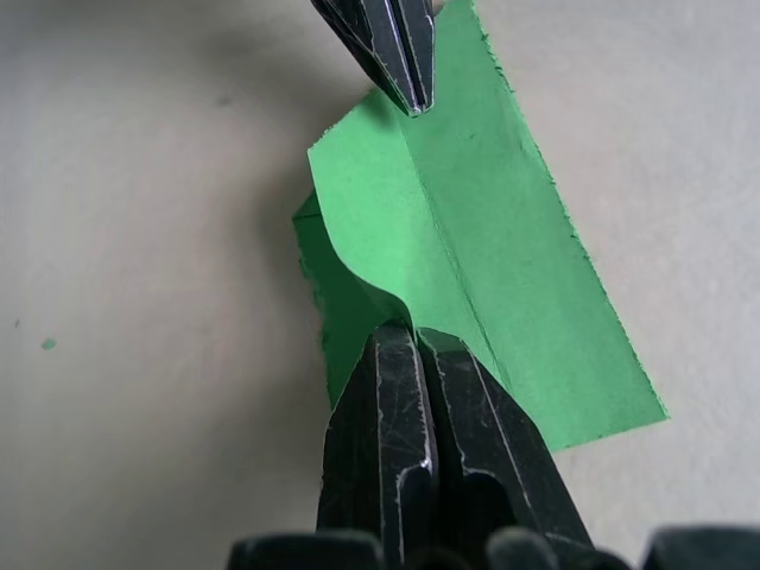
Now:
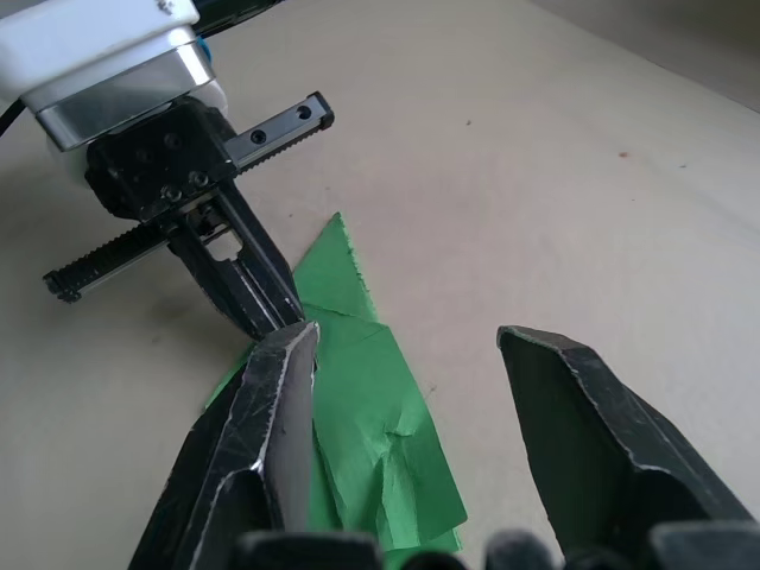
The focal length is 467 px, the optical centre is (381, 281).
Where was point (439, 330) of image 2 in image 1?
[615, 201]
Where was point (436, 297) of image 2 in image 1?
[618, 158]
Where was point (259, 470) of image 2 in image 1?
on the gripper
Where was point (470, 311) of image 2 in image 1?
[663, 190]
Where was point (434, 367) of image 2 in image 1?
[597, 244]
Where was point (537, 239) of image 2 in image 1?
out of view
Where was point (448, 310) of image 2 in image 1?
[631, 179]
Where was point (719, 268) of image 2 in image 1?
out of view
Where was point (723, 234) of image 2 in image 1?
out of view
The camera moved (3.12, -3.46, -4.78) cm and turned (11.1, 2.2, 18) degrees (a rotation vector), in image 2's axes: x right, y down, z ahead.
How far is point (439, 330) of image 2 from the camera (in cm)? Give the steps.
In image 1: (615, 201)
Lens distortion: small
With the camera's turn undone = (615, 201) rotated by (-11.1, -2.2, -18) degrees = (567, 229)
Disparity in x = 567 - 439 = 128 px
Pixels from centre = 567 - 381 = 186 px
Depth = (focal length * move right - pixels from centre * move ahead) / disparity = (467 * 3.12 - 186 * (-4.78)) / 128 = (1457.04 - (-889.08)) / 128 = 2346.12 / 128 = 18.3 cm
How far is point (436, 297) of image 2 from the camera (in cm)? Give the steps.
In image 1: (618, 158)
Lens distortion: small
With the camera's turn undone = (618, 158) rotated by (-11.1, -2.2, -18) degrees = (554, 191)
Disparity in x = 554 - 436 = 118 px
Pixels from centre = 554 - 381 = 173 px
Depth = (focal length * move right - pixels from centre * move ahead) / disparity = (467 * 3.12 - 173 * (-4.78)) / 118 = (1457.04 - (-826.94)) / 118 = 2283.98 / 118 = 19.4 cm
